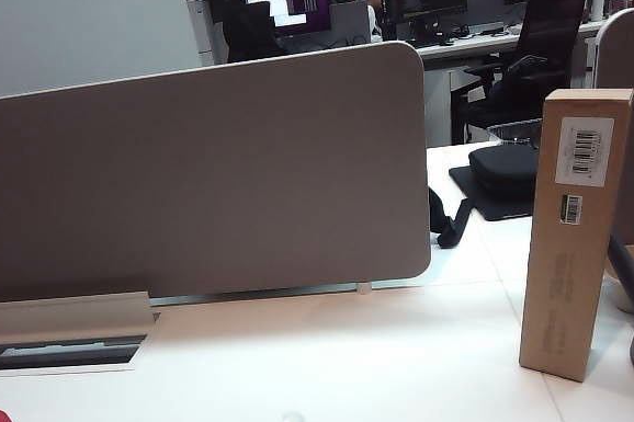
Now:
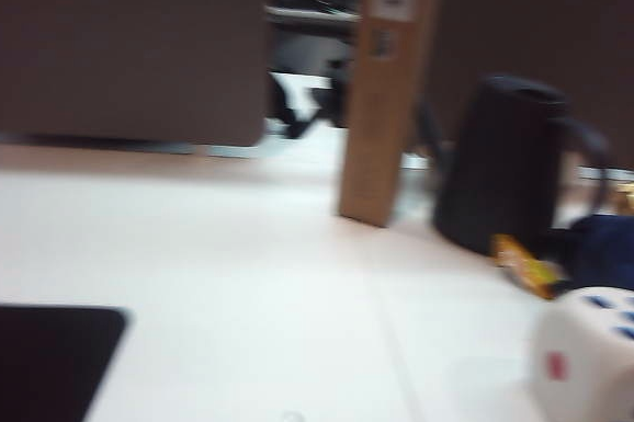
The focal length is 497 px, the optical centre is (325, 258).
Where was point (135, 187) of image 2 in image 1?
[314, 345]
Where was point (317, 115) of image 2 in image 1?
[469, 208]
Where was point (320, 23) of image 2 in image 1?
[442, 56]
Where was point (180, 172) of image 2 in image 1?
[350, 315]
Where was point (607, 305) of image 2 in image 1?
out of view
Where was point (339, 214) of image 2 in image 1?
[524, 365]
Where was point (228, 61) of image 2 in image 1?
[387, 208]
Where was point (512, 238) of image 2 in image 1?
out of view
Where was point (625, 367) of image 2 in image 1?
out of view
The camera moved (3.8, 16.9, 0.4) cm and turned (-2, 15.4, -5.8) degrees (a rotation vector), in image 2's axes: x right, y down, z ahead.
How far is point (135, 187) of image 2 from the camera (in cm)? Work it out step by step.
Same point in image 1: (314, 345)
Lens distortion: small
Without the rotation = (314, 345) rotated by (2, -15.4, 5.8) degrees = (168, 322)
Shift in y = 322 - 187 = 135 px
Pixels from centre = 322 - 258 = 64 px
Depth = (focal length * move down - pixels from centre * move ahead) / shift = (497 * 16.9 - 64 * 0.4) / 135 = (8399.3 - 25.6) / 135 = 8373.7 / 135 = 62.0 cm
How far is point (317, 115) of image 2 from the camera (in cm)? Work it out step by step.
Same point in image 1: (469, 208)
Lens distortion: small
Without the rotation = (469, 208) rotated by (2, -15.4, 5.8) degrees = (337, 200)
Shift in y = 200 - 115 = 85 px
Pixels from centre = 200 - 258 = -58 px
Depth = (focal length * move down - pixels from centre * move ahead) / shift = (497 * 16.9 - (-58) * 0.4) / 85 = (8399.3 - (-23.2)) / 85 = 8422.5 / 85 = 99.1 cm
